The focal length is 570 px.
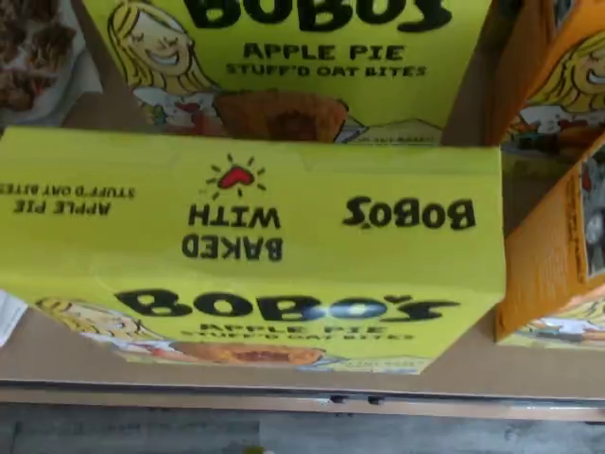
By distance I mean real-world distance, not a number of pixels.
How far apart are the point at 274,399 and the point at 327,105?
2.337ft

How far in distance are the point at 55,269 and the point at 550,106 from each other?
219 millimetres

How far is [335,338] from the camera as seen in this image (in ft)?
0.71

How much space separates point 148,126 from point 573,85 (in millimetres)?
236

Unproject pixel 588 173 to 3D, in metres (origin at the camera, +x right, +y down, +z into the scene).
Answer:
(0.096, -0.022, 0.199)

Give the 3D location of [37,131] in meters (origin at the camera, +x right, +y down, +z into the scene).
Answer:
(-0.084, -0.032, 0.177)

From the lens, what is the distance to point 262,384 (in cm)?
29.9

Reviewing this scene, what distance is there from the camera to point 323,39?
226mm

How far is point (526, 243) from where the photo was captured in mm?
256

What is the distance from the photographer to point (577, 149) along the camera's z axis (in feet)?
0.97

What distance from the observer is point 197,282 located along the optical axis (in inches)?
6.40

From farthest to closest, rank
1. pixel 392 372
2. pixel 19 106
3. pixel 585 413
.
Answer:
1. pixel 585 413
2. pixel 19 106
3. pixel 392 372

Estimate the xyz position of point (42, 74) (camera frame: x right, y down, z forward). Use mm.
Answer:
(-146, -88, 311)

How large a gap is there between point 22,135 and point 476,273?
14.3cm

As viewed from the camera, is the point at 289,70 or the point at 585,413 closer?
the point at 289,70

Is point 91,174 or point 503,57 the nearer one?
point 91,174

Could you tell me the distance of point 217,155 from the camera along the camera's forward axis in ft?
0.56

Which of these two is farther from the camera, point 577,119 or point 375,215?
point 577,119

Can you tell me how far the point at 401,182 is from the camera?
168 mm

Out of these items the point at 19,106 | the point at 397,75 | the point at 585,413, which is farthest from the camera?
the point at 585,413

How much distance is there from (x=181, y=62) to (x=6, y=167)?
0.10 meters

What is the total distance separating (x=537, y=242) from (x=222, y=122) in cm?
16.1

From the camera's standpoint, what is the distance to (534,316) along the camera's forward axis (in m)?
0.24
